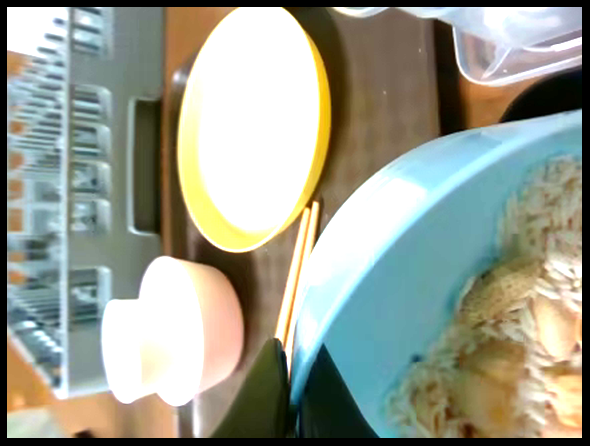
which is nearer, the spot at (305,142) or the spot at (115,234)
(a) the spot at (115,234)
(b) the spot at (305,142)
b
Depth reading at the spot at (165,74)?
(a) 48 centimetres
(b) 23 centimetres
a
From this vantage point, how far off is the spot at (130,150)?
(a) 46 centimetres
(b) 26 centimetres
a
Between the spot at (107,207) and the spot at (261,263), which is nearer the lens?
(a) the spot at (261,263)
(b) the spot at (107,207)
a
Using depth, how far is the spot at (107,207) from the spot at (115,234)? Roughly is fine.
3 centimetres
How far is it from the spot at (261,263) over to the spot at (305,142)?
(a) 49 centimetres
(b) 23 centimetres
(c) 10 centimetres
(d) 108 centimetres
c
